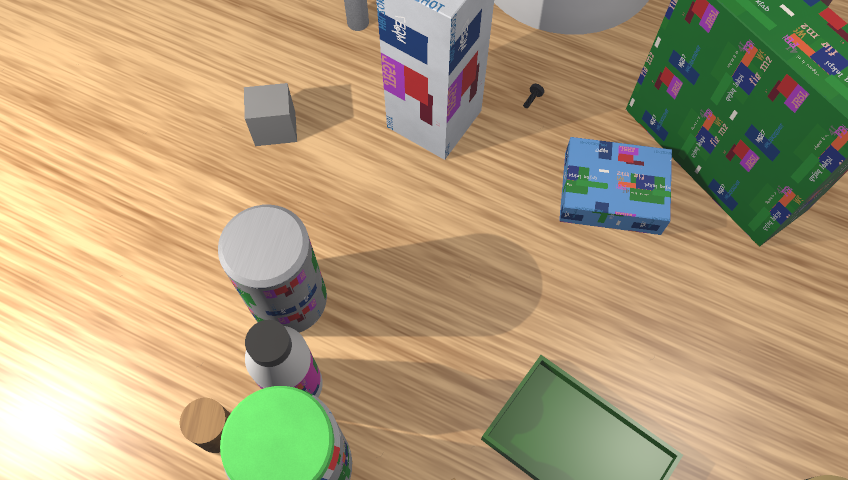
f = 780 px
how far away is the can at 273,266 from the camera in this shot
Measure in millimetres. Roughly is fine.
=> About 556 mm.
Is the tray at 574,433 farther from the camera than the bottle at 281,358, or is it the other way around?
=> The tray.
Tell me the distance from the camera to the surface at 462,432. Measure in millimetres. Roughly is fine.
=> About 629 mm.
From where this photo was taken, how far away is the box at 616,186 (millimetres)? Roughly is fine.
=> About 685 mm.
